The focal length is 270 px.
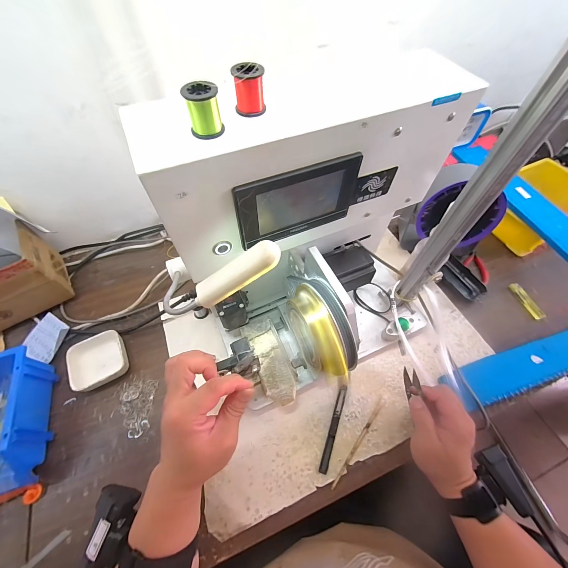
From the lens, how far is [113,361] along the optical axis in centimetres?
46.1

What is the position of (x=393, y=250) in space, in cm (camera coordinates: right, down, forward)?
(24.7, -7.6, 60.8)

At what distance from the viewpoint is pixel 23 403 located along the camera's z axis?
0.38 m

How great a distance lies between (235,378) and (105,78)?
1.504 ft

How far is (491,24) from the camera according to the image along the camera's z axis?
1.700 feet

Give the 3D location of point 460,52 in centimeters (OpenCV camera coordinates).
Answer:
(38.7, -50.8, 58.9)

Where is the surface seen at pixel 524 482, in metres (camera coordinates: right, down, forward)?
(0.820, 0.676, 0.916)

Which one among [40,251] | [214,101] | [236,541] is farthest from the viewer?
[40,251]

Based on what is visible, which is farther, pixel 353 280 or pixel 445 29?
pixel 445 29

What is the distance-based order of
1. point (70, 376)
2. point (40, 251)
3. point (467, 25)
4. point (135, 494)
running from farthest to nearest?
point (467, 25), point (40, 251), point (70, 376), point (135, 494)

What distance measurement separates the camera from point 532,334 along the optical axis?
49.6 centimetres

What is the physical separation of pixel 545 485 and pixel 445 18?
4.959ft

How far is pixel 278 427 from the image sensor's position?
0.42 m

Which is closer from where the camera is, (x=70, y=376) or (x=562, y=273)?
(x=70, y=376)

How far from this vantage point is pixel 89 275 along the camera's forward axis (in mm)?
564

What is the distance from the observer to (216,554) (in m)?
0.34

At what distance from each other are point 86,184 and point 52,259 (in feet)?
0.53

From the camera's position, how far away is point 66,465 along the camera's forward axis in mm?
393

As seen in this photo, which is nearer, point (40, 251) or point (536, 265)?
point (40, 251)

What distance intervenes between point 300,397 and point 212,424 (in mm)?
196

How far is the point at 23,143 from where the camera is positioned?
0.41 metres

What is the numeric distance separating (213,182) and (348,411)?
1.282 feet

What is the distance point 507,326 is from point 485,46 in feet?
1.86
